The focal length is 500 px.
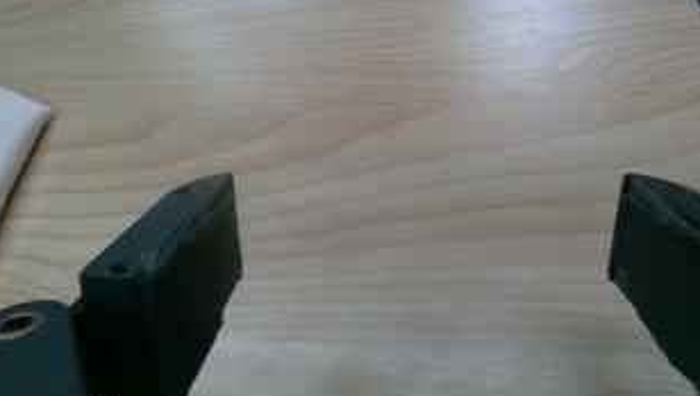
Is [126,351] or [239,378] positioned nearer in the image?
[126,351]

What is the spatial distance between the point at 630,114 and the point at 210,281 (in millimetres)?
134

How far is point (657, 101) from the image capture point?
149 millimetres

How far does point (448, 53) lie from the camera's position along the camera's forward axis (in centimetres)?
18.4

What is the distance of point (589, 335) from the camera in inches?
4.53

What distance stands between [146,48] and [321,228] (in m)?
0.143

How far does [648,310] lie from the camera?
0.081m

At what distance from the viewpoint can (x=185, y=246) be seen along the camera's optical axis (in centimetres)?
7.6

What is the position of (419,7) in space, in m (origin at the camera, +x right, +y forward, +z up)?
(0.030, 0.206, 0.081)

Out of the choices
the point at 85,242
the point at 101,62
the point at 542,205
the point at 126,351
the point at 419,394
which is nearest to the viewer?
the point at 126,351

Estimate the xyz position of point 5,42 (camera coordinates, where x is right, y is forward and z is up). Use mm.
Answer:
(-182, 271, 83)

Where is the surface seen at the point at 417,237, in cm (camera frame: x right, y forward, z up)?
(2.0, 14.2, -1.1)

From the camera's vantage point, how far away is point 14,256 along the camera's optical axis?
17.5 cm

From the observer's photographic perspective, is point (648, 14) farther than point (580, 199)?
Yes

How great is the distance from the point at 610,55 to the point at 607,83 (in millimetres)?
14

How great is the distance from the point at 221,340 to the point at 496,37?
143mm

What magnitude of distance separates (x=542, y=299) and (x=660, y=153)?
0.060 metres

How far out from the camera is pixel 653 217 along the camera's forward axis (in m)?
0.077

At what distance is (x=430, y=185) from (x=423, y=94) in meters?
0.041

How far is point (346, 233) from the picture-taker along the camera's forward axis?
0.488 ft

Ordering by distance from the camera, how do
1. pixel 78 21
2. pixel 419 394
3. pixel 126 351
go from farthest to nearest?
pixel 78 21, pixel 419 394, pixel 126 351

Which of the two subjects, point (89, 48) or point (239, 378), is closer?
point (239, 378)

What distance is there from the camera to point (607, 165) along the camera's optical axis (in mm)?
140
